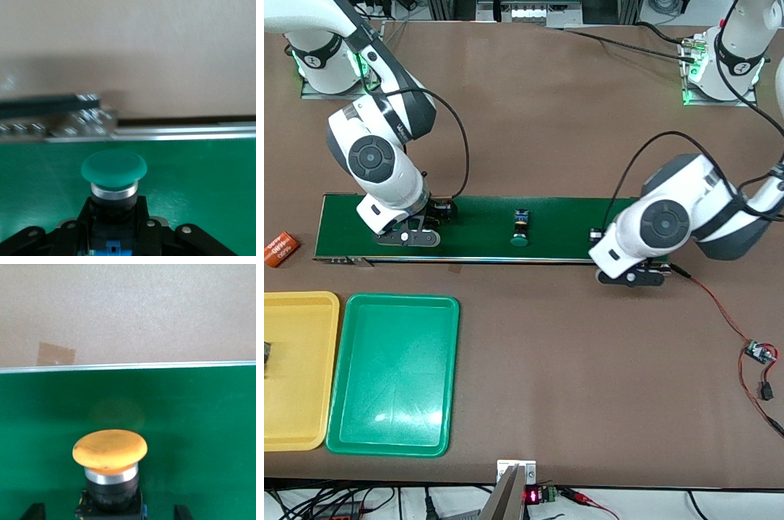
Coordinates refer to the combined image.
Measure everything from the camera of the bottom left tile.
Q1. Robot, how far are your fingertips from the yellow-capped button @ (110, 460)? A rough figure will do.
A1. 6 cm

